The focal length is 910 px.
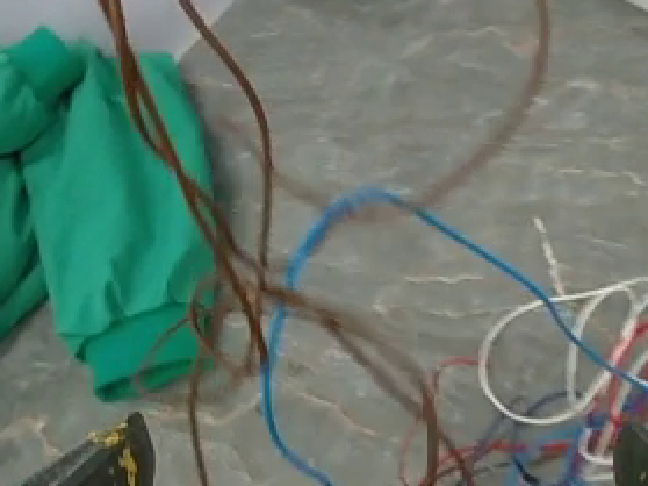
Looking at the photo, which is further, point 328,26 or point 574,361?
point 328,26

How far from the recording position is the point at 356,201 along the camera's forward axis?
0.57 m

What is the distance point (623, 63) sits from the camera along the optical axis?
53.4 centimetres

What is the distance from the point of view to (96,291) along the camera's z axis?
0.54 metres

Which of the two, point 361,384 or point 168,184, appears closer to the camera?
point 361,384

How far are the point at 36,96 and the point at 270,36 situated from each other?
0.571ft

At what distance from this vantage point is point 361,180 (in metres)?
0.57

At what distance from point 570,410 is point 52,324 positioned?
359 millimetres

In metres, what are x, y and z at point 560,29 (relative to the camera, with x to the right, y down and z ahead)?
(0.149, -0.134, 0.573)

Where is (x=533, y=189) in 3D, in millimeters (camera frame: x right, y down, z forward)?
(119, -30, 511)

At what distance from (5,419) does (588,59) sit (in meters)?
0.43

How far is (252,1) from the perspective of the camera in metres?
0.73

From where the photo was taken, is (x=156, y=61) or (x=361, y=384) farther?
(x=156, y=61)

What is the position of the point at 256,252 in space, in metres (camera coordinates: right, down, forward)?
(-0.041, 0.007, 0.578)

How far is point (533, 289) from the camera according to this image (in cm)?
47.4

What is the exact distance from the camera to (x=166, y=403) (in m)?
0.54

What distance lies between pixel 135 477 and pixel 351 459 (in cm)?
33.6

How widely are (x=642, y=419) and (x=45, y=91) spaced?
0.45 metres

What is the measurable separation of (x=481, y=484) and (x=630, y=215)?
0.541 ft

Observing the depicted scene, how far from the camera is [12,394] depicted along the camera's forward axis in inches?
23.66

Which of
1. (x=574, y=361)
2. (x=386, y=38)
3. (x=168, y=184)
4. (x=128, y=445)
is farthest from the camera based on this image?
(x=386, y=38)

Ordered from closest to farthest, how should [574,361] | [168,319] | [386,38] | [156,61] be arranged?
[574,361]
[168,319]
[386,38]
[156,61]

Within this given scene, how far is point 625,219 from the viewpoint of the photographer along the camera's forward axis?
0.47 metres
